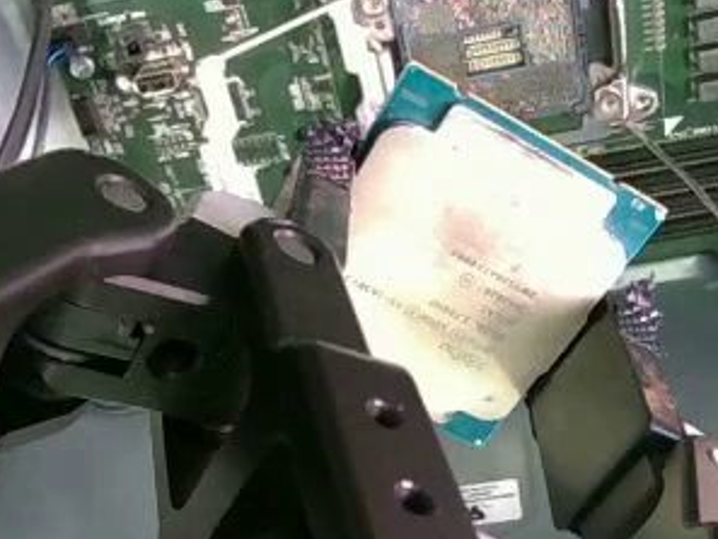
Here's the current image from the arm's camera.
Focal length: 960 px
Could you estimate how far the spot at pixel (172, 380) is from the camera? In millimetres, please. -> 110 millimetres.
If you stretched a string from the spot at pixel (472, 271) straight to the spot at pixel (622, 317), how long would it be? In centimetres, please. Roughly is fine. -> 2 centimetres.
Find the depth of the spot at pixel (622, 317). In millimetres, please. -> 139 millimetres.
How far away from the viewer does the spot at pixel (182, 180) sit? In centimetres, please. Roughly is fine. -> 35 centimetres.
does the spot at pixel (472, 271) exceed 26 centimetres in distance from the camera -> No.
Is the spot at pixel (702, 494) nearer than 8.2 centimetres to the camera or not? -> No.
